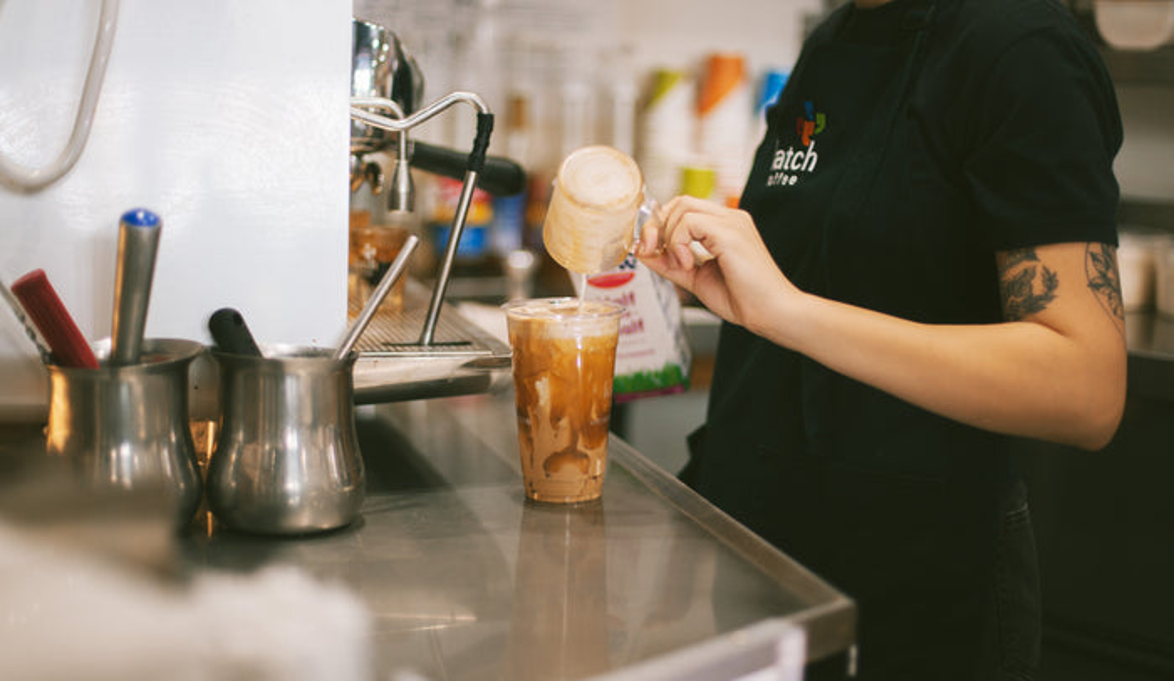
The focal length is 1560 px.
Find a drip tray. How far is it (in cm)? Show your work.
Pixel: (426, 363)
Edge pixels: (354, 349), (509, 358)
Size in pixels = √((509 − 354)² + (358 − 349)²) = 155 px
Real size ≈ 12.5 cm
Distance = focal length × real size ÷ size in pixels = 1560 × 12.5 ÷ 155 = 125.8 cm
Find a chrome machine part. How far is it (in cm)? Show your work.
Pixel: (468, 176)
Edge pixels: (431, 106), (431, 341)
Size in pixels = 341 − 106 = 235 px
Real size ≈ 19.5 cm
Distance = focal length × real size ÷ size in pixels = 1560 × 19.5 ÷ 235 = 129.4 cm
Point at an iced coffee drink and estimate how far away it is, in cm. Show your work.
Pixel: (562, 393)
Edge pixels: (562, 299), (564, 502)
Size in pixels = √((564 − 562)² + (502 − 299)²) = 203 px
Real size ≈ 15.4 cm
Distance = focal length × real size ÷ size in pixels = 1560 × 15.4 ÷ 203 = 118.3 cm
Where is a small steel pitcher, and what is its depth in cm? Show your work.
Pixel: (129, 423)
Edge pixels: (52, 364), (198, 505)
Size in pixels = √((198 − 52)² + (505 − 364)²) = 203 px
Real size ≈ 13.7 cm
Distance = focal length × real size ÷ size in pixels = 1560 × 13.7 ÷ 203 = 105.3 cm
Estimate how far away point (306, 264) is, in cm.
122.0
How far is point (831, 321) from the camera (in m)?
1.133
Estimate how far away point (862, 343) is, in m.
1.128
